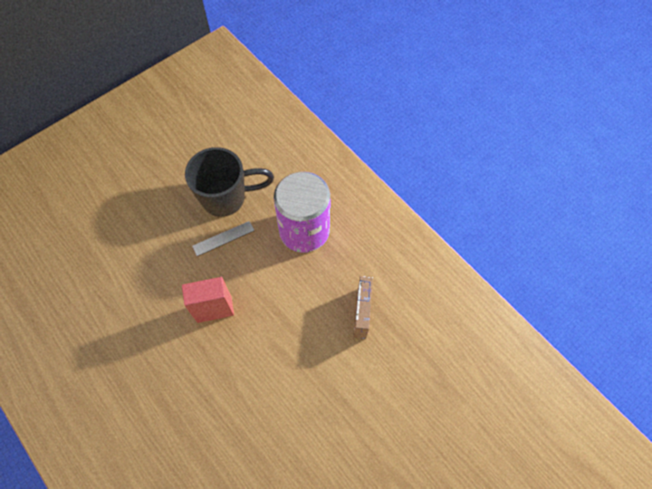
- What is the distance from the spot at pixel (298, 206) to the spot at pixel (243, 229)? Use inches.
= 5
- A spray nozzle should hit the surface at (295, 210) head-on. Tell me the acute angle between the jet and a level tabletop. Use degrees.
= 89
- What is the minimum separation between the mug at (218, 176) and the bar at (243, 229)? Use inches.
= 1
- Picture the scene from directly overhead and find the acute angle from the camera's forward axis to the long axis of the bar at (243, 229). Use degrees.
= 62
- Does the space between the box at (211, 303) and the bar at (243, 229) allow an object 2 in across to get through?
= yes
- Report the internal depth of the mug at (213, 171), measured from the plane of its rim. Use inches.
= 3
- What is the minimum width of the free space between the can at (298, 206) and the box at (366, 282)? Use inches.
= 3
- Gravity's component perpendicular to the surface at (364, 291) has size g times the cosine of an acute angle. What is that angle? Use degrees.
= 1
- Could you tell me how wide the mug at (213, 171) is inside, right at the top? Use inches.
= 3
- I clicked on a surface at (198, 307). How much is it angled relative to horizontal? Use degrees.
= 89
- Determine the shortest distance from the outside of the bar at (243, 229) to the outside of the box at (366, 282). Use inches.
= 7
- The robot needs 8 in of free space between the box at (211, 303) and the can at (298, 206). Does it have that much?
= no
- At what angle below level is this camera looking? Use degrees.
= 66
